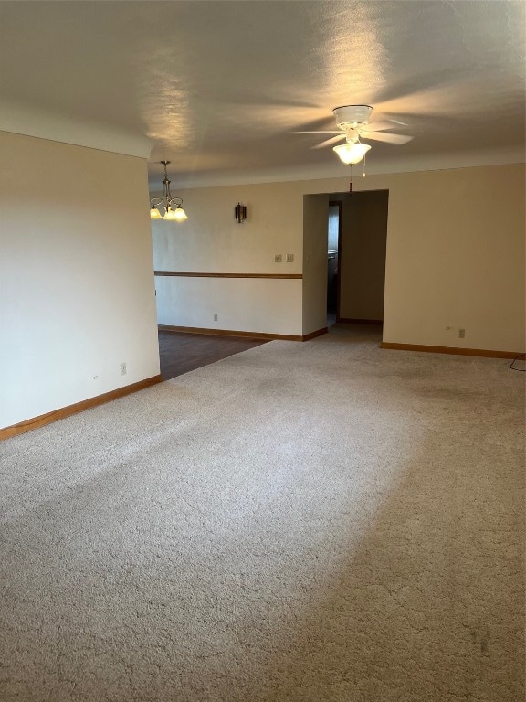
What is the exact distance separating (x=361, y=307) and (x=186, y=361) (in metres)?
3.76

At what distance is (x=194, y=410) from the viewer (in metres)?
3.99

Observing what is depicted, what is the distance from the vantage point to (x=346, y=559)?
6.88 ft

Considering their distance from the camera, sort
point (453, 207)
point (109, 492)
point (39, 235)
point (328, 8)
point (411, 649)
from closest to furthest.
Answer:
point (411, 649)
point (328, 8)
point (109, 492)
point (39, 235)
point (453, 207)

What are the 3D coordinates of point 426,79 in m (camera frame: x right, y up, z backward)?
(0.95, 1.58, -2.74)

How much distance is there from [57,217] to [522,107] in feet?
11.7

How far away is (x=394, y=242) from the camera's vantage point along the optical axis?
5887mm

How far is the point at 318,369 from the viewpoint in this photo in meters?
5.19

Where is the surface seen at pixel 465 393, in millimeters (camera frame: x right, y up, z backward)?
(1845, -387, -4301)

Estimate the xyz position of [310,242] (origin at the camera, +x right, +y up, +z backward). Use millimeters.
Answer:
(662, 1522, -6633)

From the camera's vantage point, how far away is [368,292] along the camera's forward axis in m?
8.11

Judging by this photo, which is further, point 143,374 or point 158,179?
point 158,179

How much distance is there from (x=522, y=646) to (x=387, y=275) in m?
4.85

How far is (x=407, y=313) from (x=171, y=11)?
472cm

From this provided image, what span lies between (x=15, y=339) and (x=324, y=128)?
117 inches

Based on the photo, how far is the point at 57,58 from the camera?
2.43 meters

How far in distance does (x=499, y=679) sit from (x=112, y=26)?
2.90 meters

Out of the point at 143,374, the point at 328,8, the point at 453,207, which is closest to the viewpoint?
the point at 328,8

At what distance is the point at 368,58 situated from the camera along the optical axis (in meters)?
2.43

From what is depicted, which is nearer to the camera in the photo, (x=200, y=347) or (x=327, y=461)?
(x=327, y=461)

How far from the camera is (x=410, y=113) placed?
3500 millimetres

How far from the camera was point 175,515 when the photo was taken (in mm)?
2459
